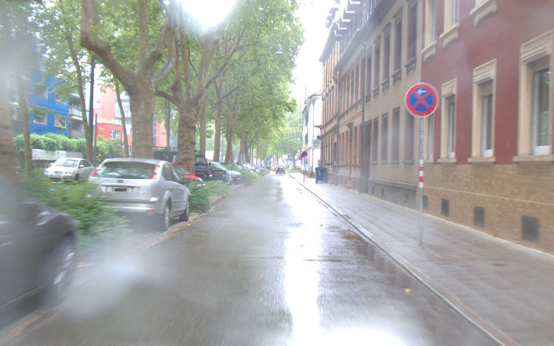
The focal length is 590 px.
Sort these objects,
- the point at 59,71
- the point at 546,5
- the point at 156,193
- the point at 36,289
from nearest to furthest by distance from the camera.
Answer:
1. the point at 36,289
2. the point at 546,5
3. the point at 156,193
4. the point at 59,71

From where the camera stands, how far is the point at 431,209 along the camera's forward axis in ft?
56.3

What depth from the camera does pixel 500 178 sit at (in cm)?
1198

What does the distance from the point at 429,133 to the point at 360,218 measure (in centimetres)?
400

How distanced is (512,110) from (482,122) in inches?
77.4

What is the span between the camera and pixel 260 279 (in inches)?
299

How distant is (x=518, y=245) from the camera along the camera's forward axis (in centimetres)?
979

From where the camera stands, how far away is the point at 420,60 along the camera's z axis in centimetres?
1902

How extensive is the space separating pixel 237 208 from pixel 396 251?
9.63 meters

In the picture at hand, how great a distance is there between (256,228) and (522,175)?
585 centimetres

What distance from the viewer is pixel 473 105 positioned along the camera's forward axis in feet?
44.8

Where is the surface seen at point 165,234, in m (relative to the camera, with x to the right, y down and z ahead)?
(-2.27, 1.19, 12.17)

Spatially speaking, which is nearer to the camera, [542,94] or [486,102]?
[542,94]

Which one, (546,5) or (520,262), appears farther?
(546,5)

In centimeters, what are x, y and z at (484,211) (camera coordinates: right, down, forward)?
(447, 79, 1275)

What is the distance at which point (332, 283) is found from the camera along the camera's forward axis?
24.8 ft

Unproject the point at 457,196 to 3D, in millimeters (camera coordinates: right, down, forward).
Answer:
(4484, 567, 14706)

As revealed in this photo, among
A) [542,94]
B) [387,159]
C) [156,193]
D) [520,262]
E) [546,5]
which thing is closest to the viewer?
[520,262]

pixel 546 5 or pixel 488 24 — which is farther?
pixel 488 24

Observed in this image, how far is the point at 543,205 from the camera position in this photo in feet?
32.1

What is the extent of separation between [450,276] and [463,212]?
6568mm

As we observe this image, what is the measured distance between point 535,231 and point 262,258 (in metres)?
4.82

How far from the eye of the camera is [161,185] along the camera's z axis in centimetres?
1247
